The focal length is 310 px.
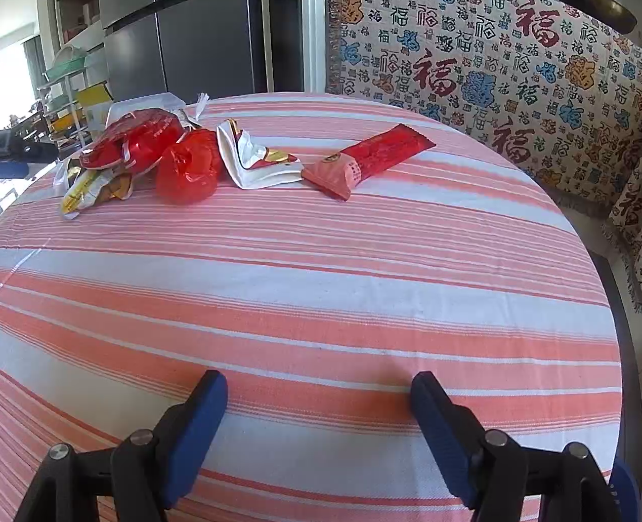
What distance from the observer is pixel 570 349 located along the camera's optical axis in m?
0.12

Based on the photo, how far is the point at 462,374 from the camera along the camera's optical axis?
0.389 feet

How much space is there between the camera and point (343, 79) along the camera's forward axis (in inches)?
30.16

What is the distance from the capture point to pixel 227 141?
21.4 centimetres

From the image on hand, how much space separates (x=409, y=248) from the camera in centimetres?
17.8

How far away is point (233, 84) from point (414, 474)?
1042 mm

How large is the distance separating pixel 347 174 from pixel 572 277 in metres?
0.18

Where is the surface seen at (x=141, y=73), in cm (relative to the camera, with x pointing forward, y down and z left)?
(94.9, -78.1, 71.6)

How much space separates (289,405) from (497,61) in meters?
0.83

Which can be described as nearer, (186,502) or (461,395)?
(186,502)

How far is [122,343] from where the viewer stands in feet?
0.42

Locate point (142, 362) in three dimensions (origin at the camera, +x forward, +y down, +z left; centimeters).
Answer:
(12.3, 4.5, 8.3)

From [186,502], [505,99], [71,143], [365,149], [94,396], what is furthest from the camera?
[71,143]

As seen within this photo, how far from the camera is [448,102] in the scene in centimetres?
69.0

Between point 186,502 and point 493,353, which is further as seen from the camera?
point 493,353

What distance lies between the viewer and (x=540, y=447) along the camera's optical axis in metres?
0.09

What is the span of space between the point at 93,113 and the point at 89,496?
188.0 centimetres

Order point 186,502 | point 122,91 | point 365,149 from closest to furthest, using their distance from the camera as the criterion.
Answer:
point 186,502 → point 365,149 → point 122,91

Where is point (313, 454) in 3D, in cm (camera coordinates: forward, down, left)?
(9.6, 6.8, 0.2)

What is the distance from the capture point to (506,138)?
2.220ft

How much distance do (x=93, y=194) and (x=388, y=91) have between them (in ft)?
2.50

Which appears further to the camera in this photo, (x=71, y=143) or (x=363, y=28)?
(x=71, y=143)

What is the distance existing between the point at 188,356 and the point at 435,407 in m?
0.10
